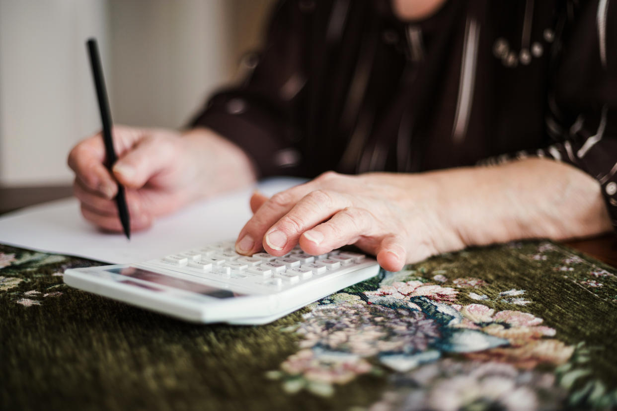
In camera coordinates, the black pencil has a depth of 0.564 metres.
The z-distance from the camera to the calculator display screen is 0.387 metres.
End to end, the white calculator spans about 0.183 metres.
The distance between the camera and the white calculator comes out to 0.396 metres.
